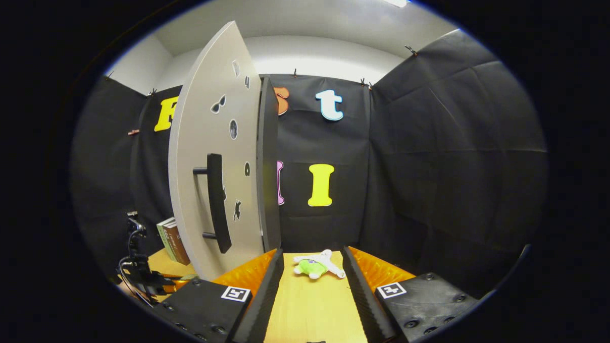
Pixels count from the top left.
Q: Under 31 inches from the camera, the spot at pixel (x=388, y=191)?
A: Yes
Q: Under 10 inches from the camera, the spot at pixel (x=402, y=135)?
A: No
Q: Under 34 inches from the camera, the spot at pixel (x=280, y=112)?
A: Yes
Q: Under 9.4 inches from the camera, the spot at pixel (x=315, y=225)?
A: No
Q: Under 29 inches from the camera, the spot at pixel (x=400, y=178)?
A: Yes
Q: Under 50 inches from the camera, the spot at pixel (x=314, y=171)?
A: Yes
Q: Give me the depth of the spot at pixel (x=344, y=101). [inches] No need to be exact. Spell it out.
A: Twenty-three inches
